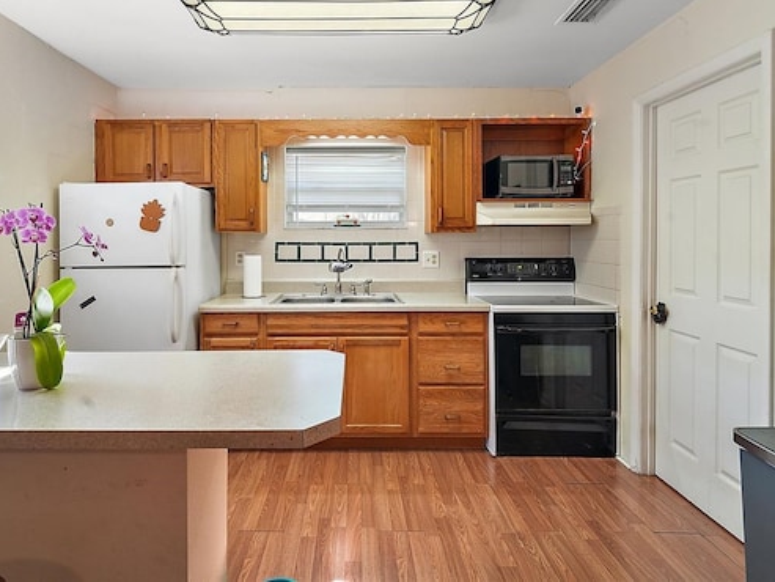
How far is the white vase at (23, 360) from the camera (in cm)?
137.6
